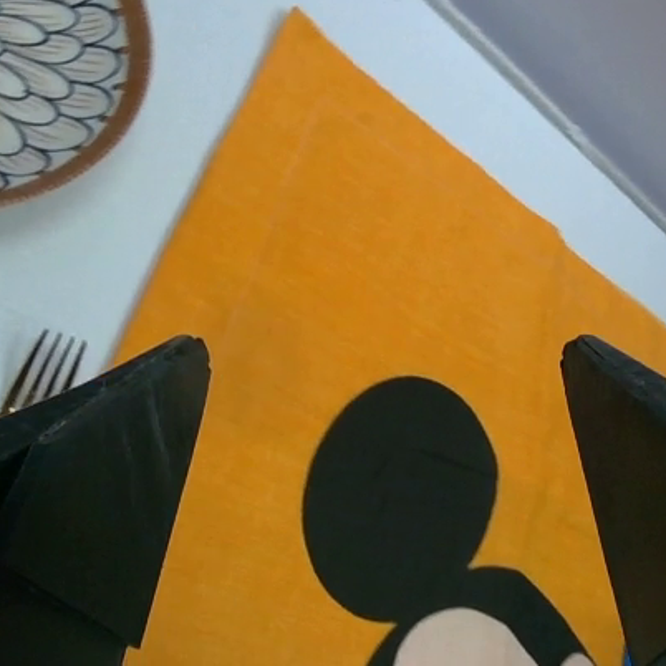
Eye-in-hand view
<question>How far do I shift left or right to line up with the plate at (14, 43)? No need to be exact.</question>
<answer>Left 19 cm.</answer>
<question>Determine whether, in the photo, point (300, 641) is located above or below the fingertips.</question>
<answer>Below.</answer>
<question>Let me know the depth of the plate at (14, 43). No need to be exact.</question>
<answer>Approximately 31 cm.</answer>
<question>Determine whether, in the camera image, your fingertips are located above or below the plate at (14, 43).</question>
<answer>Below.</answer>
